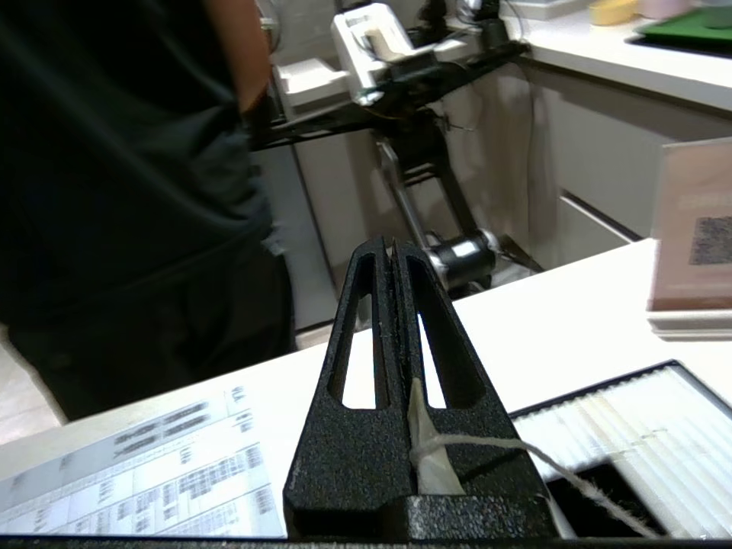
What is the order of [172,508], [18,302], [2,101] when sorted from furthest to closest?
[18,302]
[2,101]
[172,508]

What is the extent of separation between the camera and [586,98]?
3.826ft

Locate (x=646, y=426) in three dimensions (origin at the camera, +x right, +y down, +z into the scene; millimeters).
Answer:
(104, 57, 187)

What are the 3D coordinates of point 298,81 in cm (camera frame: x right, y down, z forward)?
(-21.2, -60.2, 154.6)

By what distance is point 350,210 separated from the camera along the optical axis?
169.3 centimetres

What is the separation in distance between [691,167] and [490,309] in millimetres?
201

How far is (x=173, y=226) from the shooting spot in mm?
530

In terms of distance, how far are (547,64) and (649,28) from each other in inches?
9.62

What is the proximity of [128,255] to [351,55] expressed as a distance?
2.934 feet

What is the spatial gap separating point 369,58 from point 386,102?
0.158 metres

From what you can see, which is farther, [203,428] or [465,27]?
[465,27]

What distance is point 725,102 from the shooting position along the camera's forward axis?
0.817m

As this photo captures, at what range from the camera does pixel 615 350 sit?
0.411 meters

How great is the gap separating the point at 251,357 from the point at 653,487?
54.9 centimetres

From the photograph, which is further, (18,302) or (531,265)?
(531,265)

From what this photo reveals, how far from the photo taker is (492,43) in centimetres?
129.6

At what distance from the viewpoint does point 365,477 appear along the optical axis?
7.3 centimetres

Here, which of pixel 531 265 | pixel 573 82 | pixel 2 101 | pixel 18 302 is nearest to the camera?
pixel 2 101

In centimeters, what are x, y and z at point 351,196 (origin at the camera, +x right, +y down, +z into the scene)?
(-5.2, -26.1, 167.0)

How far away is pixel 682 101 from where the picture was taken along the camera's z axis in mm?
917

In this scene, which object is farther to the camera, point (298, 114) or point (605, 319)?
point (298, 114)

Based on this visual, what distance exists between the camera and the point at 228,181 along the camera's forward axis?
573 millimetres

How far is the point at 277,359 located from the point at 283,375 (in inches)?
0.99
